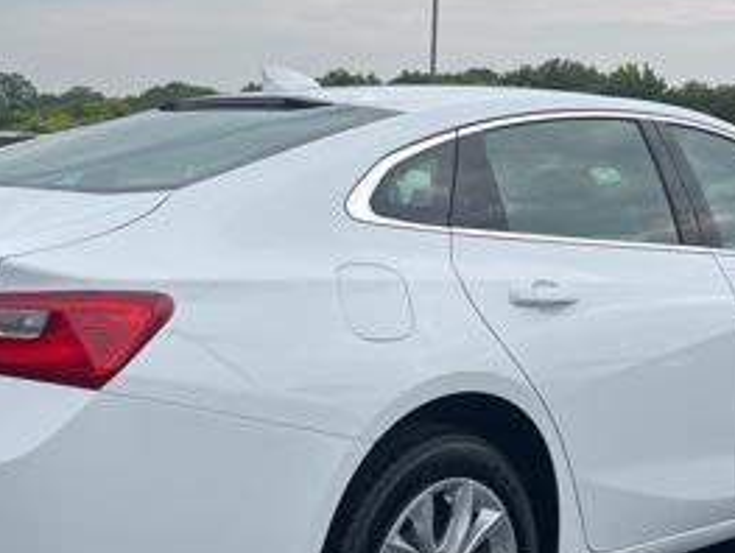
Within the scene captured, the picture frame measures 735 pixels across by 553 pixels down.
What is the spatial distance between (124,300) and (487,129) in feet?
4.61

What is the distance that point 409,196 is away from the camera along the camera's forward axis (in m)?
4.12

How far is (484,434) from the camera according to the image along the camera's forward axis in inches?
163

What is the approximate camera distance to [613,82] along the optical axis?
59261 millimetres

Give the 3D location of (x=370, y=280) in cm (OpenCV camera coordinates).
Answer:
(1, 1, 382)

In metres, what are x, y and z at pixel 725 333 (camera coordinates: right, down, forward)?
(1.03, 0.16, 4.77)

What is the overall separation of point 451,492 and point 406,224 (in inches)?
25.7

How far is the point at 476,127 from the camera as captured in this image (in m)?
4.45

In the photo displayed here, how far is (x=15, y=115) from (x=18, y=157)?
5653 centimetres

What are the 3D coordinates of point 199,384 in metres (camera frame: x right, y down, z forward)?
(-0.34, 0.22, 3.43)

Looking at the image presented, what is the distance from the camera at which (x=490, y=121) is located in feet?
14.8

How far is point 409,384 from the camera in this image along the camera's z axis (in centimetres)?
375

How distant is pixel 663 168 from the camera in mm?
4934

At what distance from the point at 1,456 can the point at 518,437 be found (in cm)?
142

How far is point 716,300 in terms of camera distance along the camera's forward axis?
4776mm

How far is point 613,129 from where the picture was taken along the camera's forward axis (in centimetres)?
487

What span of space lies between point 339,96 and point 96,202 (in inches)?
43.5
